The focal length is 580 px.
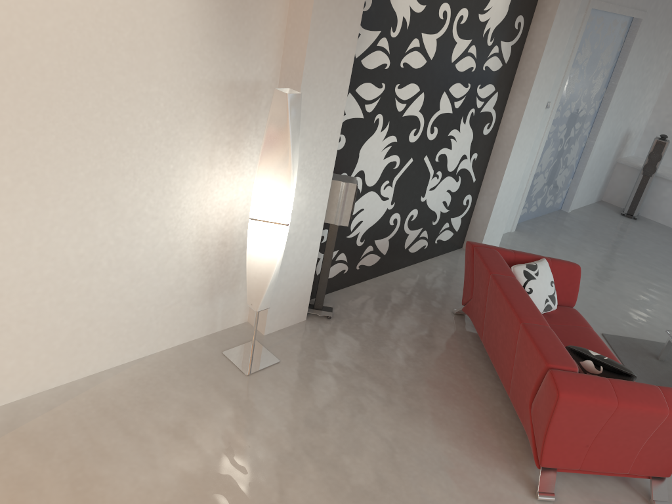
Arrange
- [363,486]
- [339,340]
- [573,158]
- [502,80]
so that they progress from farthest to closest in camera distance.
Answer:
1. [573,158]
2. [502,80]
3. [339,340]
4. [363,486]

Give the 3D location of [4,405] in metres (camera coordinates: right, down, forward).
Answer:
(-1.80, 0.83, 3.15)

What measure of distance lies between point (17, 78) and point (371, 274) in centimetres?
328

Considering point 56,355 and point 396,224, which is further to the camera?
point 396,224

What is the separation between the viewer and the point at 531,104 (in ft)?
17.7

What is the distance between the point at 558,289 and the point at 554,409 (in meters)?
1.66

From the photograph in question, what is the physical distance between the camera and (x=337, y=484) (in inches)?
121

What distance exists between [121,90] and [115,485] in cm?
193

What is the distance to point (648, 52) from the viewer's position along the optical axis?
7.38 m

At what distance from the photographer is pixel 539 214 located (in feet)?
24.5

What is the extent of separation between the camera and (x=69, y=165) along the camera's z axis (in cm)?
283

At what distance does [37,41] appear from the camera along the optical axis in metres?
2.49

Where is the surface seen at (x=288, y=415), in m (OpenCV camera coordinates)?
(-0.28, 0.97, 3.47)

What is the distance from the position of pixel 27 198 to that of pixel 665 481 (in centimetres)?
378

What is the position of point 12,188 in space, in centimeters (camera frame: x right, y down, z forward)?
(-150, -29, 269)

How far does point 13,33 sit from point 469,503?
3.13m

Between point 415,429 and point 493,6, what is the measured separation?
10.9ft

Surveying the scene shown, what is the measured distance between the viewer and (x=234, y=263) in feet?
12.8

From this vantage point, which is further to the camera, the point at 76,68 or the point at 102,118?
the point at 102,118

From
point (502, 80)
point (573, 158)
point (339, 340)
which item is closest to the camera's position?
point (339, 340)

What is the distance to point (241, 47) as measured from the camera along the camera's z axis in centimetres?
321

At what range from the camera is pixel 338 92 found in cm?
359

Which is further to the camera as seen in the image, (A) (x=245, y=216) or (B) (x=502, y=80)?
(B) (x=502, y=80)
